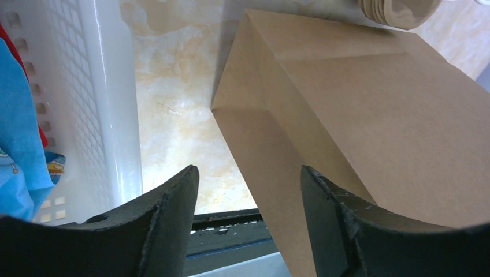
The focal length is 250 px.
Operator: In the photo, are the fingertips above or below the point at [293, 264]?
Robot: above
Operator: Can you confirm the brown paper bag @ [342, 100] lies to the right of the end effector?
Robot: yes
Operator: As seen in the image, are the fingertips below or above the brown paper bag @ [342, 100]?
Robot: below
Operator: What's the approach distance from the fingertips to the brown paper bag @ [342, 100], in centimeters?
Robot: 6.0
